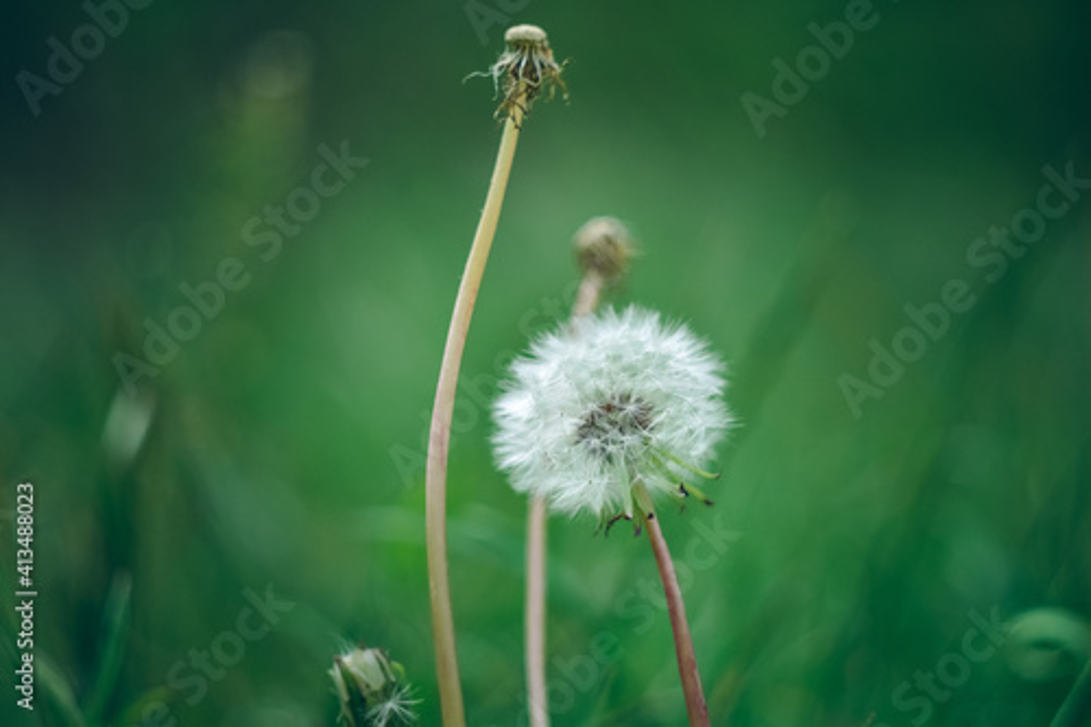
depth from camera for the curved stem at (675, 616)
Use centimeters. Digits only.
26.0
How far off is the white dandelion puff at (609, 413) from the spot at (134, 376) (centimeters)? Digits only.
16.1
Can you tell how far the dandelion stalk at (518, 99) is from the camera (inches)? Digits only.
10.6
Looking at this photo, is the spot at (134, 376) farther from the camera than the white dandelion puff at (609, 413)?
Yes.
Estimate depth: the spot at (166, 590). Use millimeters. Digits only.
415
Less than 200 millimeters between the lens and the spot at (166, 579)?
No.
